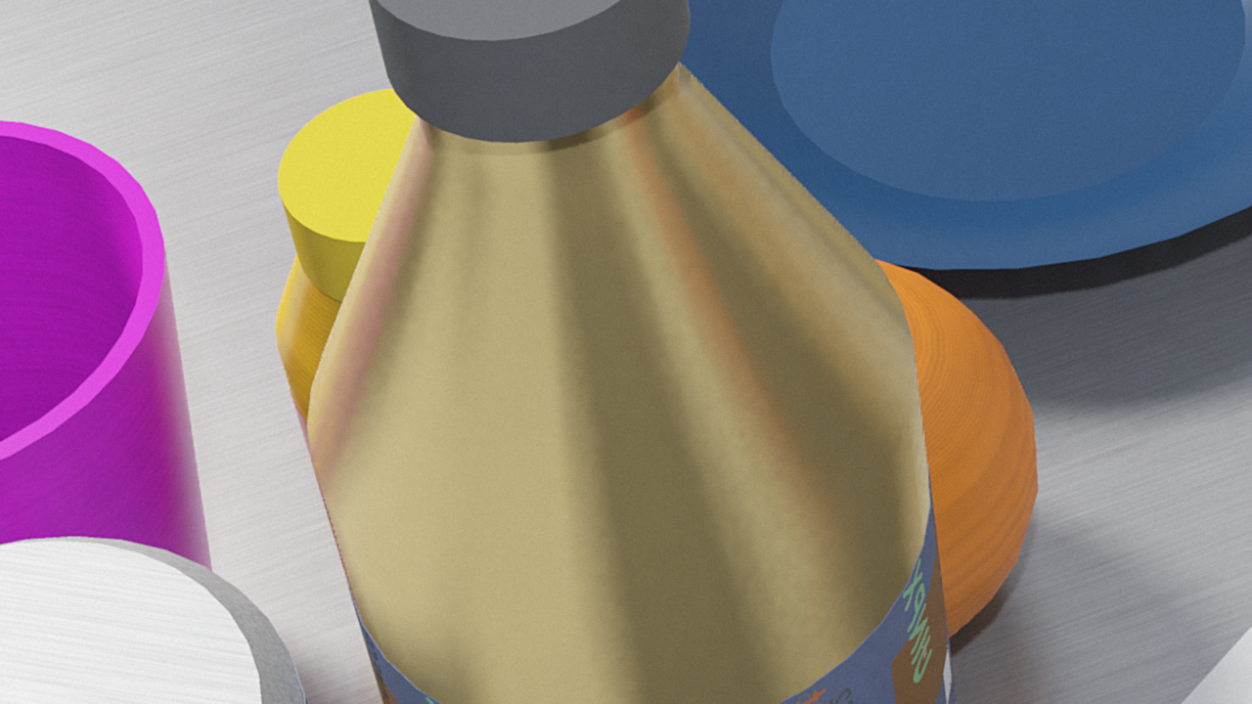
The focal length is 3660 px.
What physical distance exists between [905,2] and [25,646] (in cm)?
27.4

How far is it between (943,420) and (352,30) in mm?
189

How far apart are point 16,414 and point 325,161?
8.4cm

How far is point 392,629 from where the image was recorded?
387 millimetres

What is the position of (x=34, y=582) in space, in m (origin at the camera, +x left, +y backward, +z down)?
(0.067, -0.412, 0.026)

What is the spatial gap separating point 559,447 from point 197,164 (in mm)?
289

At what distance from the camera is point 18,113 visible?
655 millimetres

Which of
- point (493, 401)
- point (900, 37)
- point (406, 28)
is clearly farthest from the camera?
point (900, 37)

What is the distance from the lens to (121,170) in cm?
51.0

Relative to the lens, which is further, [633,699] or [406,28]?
[633,699]

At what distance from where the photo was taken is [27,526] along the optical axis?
0.487m

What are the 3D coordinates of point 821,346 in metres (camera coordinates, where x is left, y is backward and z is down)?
(-0.020, -0.370, -0.001)

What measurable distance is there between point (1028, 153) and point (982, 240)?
0.114 feet

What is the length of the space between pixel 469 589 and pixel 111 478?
0.441ft

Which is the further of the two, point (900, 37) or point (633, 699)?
point (900, 37)

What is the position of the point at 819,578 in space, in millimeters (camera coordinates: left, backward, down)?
(-20, -375, 23)

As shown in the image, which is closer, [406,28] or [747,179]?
[406,28]

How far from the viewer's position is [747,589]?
0.369 metres

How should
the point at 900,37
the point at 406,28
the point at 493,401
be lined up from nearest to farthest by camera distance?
the point at 406,28 → the point at 493,401 → the point at 900,37

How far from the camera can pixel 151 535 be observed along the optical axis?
20.07 inches

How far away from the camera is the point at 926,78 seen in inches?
24.50

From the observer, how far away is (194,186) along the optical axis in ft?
2.084

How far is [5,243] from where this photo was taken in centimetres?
53.2
